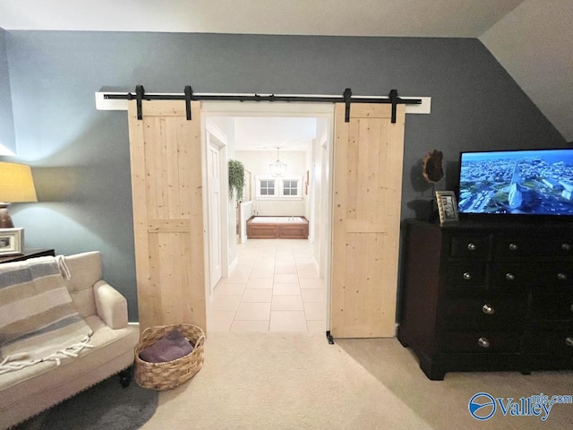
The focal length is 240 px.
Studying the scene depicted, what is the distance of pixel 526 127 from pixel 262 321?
10.1 ft

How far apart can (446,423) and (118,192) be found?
2.92m

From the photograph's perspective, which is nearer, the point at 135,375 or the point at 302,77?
the point at 135,375

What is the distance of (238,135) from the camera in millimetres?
5758

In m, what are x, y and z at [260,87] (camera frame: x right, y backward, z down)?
(-0.22, -2.07, -1.10)

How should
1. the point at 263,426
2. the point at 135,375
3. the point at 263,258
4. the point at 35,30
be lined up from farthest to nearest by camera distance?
the point at 263,258 → the point at 35,30 → the point at 135,375 → the point at 263,426

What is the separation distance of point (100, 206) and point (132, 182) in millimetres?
391

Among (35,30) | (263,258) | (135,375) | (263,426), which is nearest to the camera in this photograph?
(263,426)

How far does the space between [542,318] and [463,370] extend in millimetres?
666

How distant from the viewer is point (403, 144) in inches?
82.8

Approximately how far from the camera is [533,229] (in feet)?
5.34

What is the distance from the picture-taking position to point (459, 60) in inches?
81.8

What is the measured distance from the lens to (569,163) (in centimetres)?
176

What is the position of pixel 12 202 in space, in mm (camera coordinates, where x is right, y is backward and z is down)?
(-2178, -1911, -96)

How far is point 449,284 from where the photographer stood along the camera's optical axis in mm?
1691

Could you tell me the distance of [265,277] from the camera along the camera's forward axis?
12.3 ft

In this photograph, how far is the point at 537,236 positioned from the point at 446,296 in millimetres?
734

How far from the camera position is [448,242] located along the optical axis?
5.44ft

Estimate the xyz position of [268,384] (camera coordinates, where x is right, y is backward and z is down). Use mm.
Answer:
(-129, -1689, 1194)

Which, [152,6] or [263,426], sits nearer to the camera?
[263,426]

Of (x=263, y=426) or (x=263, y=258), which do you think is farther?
(x=263, y=258)

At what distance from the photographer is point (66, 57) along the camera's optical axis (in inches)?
79.4

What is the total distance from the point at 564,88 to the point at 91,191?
13.1ft
